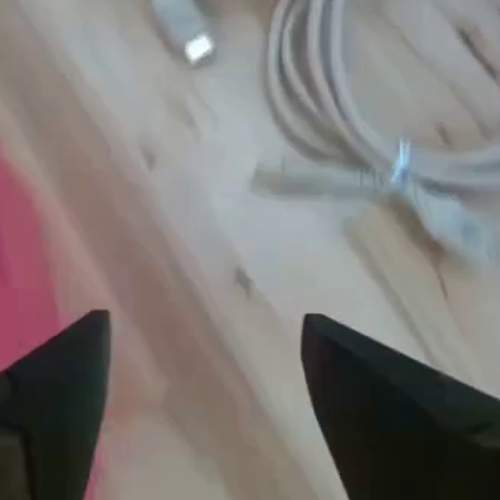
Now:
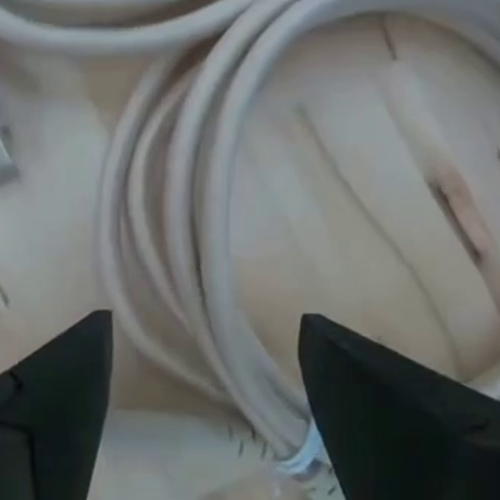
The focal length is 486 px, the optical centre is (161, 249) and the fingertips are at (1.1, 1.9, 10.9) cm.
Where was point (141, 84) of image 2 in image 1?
out of view
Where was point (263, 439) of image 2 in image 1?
[372, 169]
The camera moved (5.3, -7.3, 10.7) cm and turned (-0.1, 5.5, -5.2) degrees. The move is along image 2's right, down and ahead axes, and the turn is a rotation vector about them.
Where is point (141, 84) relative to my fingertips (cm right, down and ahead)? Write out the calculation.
Same point in image 1: out of view, so can't triangulate
Depth by eye: about 12.7 cm
Right of the camera = (x - centre x) * depth / focal length = (141 - 161) * 12.7 / 486 = -0.5 cm
Down from the camera = (y - centre y) * depth / focal length = (84 - 249) * 12.7 / 486 = -4.3 cm
Offset = (right, down, depth) - fingertips = (-0.5, -4.3, 12.7) - (1.1, 1.9, 10.9) = (-1.6, -6.2, 1.8) cm
Would the fingertips close on that exact spot? no
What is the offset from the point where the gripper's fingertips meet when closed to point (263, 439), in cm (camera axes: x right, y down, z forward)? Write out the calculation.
Same point in image 1: (372, 169)
Lens distortion: small
With the camera's turn undone = (372, 169) rotated by (0.1, -5.5, 5.2) degrees = (325, 188)
Disparity in y = 188 - 439 = -251 px
Pixels from centre = 188 - 249 = -61 px
Depth = (focal length * move down - pixels from centre * move ahead) / disparity = (486 * (-7.3) - (-61) * 10.7) / (-251) = (-3547.8 - (-652.7)) / (-251) = -2895.1 / (-251) = 11.5 cm
Right of the camera = (x - centre x) * depth / focal length = (263 - 161) * 11.5 / 486 = 2.4 cm
Down from the camera = (y - centre y) * depth / focal length = (439 - 249) * 11.5 / 486 = 4.5 cm
Offset = (right, down, depth) - fingertips = (2.4, 4.5, 11.5) - (1.1, 1.9, 10.9) = (1.3, 2.6, 0.6) cm
Would the fingertips close on that exact spot? no
